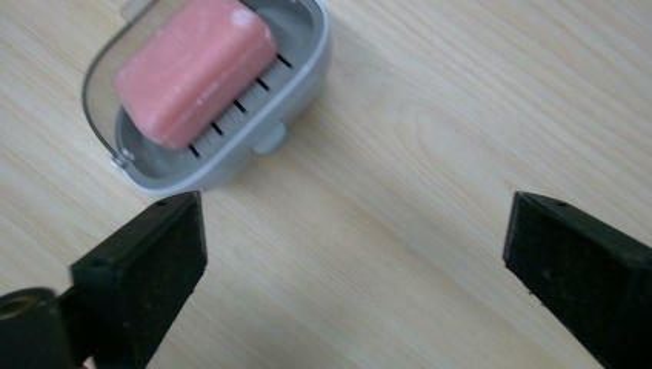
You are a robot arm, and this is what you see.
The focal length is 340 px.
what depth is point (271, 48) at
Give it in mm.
168
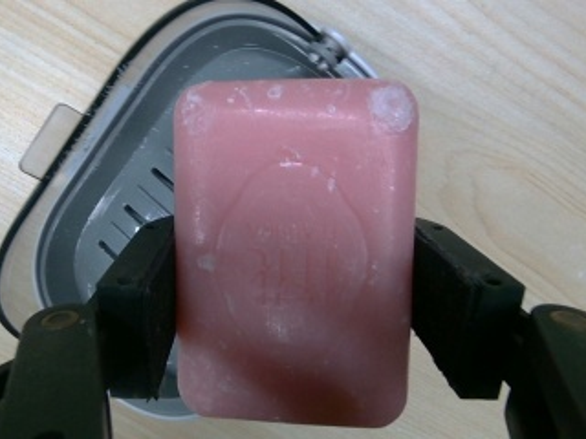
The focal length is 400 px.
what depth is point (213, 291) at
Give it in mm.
80
